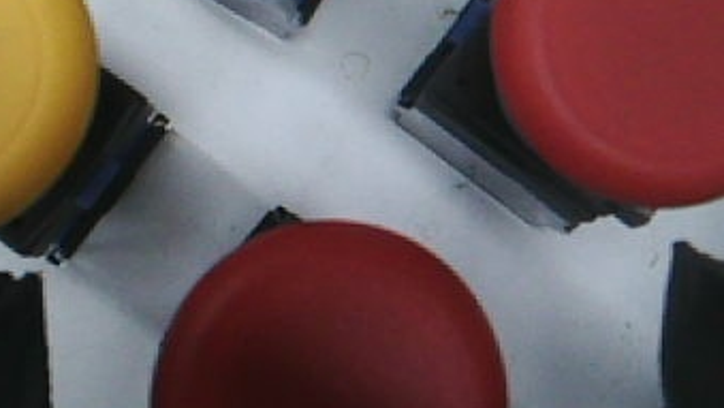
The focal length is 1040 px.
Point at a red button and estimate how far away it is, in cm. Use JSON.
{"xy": [329, 391], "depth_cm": 11.0}
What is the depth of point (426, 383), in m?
0.111
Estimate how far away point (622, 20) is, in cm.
11.9
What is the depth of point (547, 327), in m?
0.189
